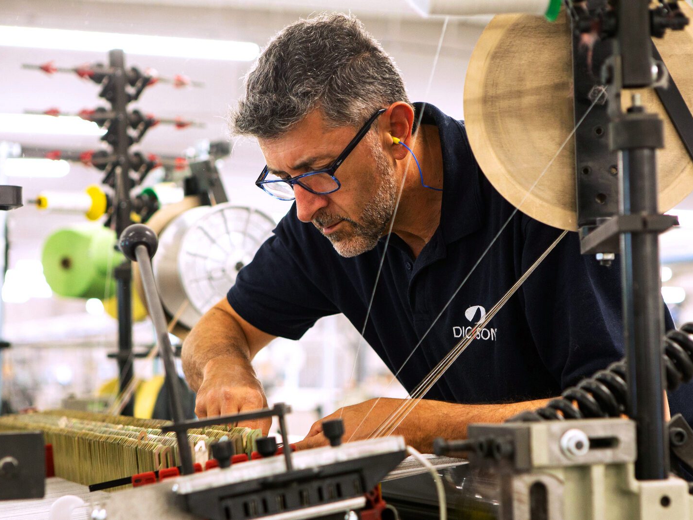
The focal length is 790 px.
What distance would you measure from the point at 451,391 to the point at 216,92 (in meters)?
4.63

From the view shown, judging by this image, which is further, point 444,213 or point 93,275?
point 93,275

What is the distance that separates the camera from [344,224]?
141 centimetres

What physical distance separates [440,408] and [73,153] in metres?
2.16

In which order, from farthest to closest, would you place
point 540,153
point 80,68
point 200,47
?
point 200,47 > point 80,68 > point 540,153

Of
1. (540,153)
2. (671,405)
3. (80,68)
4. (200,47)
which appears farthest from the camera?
(200,47)

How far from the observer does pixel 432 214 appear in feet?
4.77

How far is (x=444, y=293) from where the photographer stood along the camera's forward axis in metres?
1.41

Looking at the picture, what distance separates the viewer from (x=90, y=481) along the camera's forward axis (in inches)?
53.9

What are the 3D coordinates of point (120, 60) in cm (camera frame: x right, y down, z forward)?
(-76, -68, 270)

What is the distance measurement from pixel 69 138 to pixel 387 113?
21.7 feet

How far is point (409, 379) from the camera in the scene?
5.31 ft

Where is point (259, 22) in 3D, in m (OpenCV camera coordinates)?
(-0.52, -1.43, 4.77)

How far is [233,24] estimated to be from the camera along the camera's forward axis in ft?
15.7

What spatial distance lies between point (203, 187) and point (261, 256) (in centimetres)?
100

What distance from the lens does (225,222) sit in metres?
2.46

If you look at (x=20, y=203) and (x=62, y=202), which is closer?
(x=20, y=203)

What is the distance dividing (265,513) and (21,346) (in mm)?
2781

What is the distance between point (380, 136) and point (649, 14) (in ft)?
2.42

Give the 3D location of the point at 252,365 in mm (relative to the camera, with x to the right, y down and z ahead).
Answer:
(-200, 225, 1683)

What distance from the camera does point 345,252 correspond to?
1.47m

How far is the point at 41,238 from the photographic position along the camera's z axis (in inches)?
452

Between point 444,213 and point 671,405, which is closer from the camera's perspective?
point 671,405
